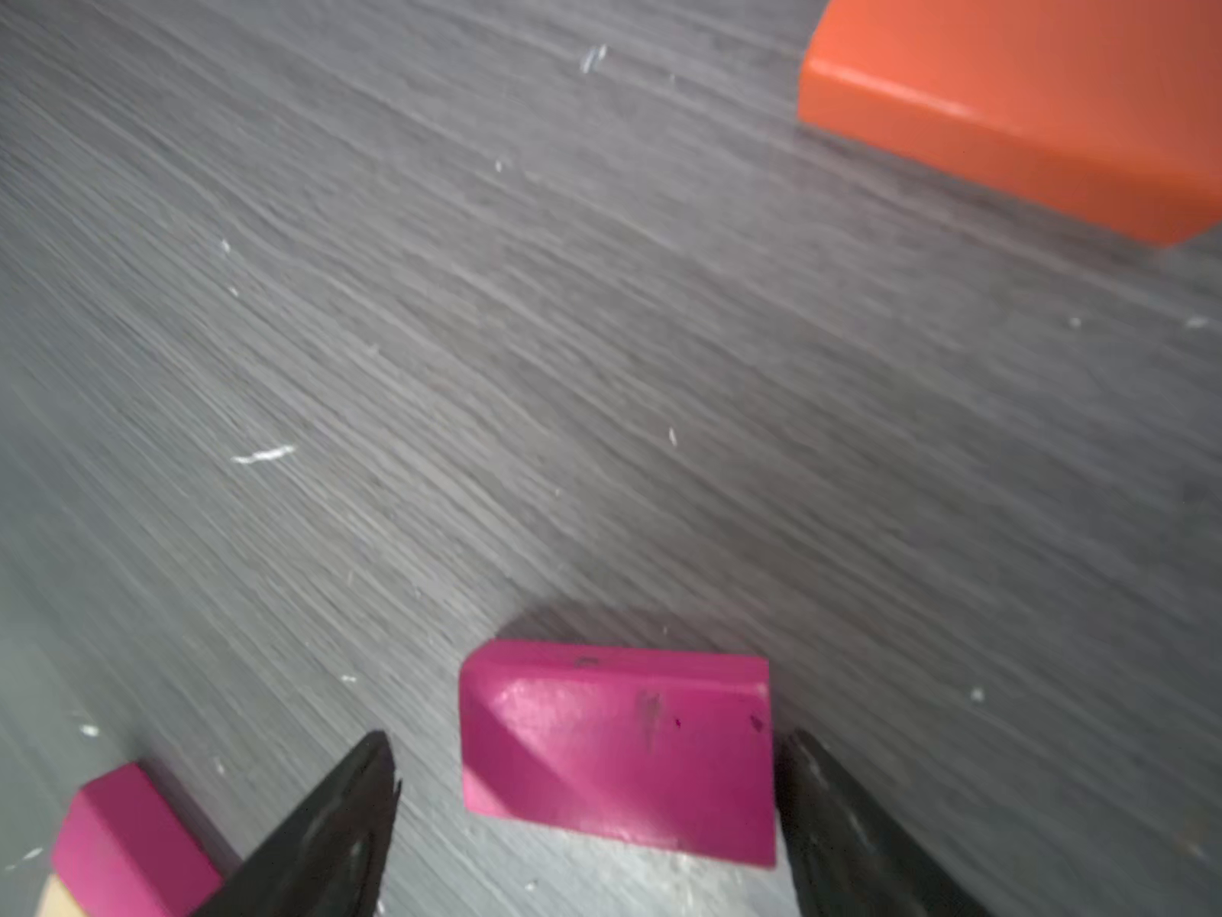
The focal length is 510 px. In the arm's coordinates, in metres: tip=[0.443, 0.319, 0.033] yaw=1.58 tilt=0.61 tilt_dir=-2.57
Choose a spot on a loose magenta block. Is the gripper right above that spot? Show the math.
Loose magenta block: at (616, 745)
Spot straight below the gripper: (600, 754)
Offset right in the picture ~ 0.007 m
Offset up in the picture ~ 0.007 m
Picture right, in the arm's axes = (cos(yaw), sin(yaw)) = (cos(1.58), sin(1.58)) = (-0.009, 1.000)
Picture up, in the arm's axes = (-sin(yaw), cos(yaw)) = (-1.000, -0.009)
Move = offset right * picture right + offset up * picture up = 0.007 * (-0.009, 1.000) + 0.007 * (-1.000, -0.009) = (-0.007, 0.007) m
New position = tip + move = (0.443, 0.319) + (-0.007, 0.007) = (0.436, 0.326) m
Distance to move = sqrt((-0.007)**2 + 0.007**2) = 0.010 m
Lined up (within 0.02 m)? 0.010 < 0.02, so yes
